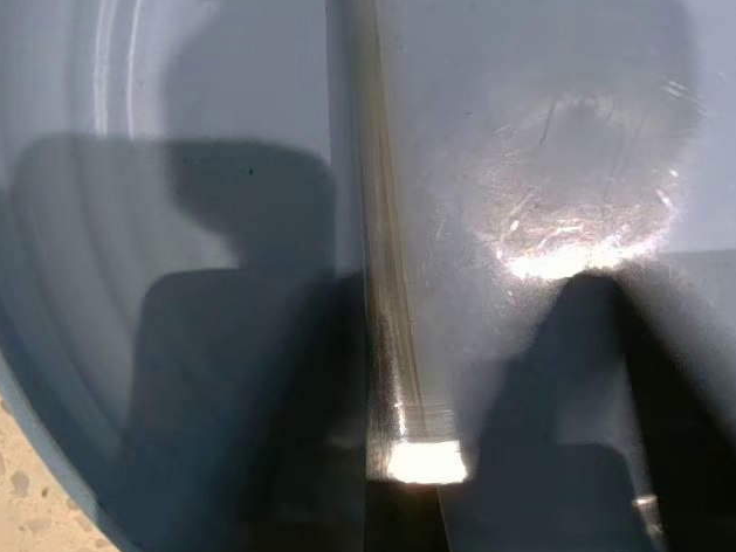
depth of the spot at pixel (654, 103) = 132 millimetres.
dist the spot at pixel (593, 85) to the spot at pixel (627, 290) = 36 millimetres.
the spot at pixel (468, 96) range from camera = 131 millimetres.
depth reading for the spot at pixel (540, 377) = 127 millimetres.
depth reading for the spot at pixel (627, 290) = 129 millimetres.
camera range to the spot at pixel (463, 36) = 131 millimetres.
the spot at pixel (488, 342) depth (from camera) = 128 millimetres.
